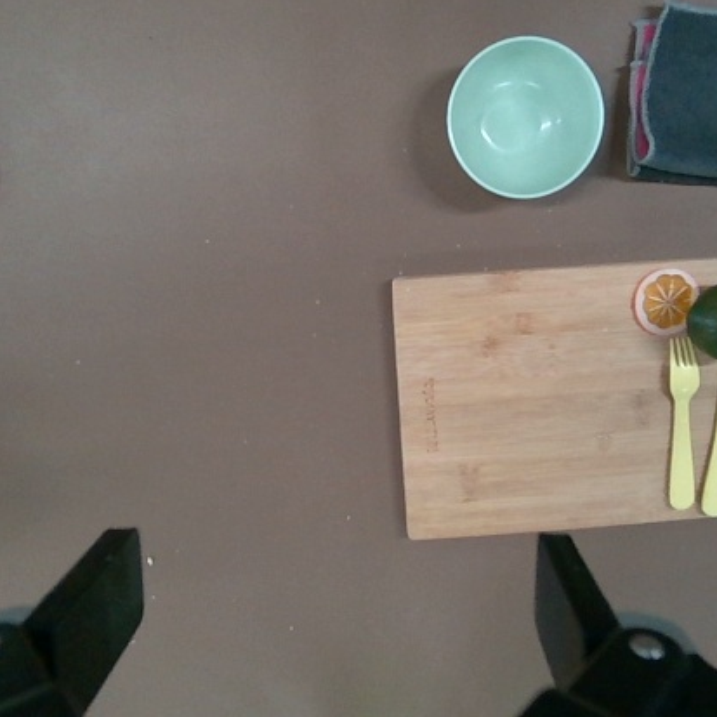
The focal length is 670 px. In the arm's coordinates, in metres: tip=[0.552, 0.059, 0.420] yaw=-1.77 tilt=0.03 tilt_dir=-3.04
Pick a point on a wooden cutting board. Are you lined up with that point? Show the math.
Wooden cutting board: at (533, 396)
Spot straight below the gripper: (368, 305)
Gap right in the picture ~ 0.142 m
Gap up in the picture ~ -0.082 m
Picture right, in the arm's axes = (cos(yaw), sin(yaw)) = (cos(-1.77), sin(-1.77)) = (-0.198, -0.980)
Picture up, in the arm's axes = (-sin(yaw), cos(yaw)) = (0.980, -0.198)
Move = gap right * picture right + gap up * picture up = 0.142 * (-0.198, -0.980) + (-0.082) * (0.980, -0.198) = (-0.108, -0.123) m
Goal = tip + move = (0.552, 0.059) + (-0.108, -0.123) = (0.444, -0.064) m
Distance to move = sqrt((-0.108)**2 + (-0.123)**2) = 0.164 m
Lined up (within 0.02 m)? 0.164 >= 0.02, so no
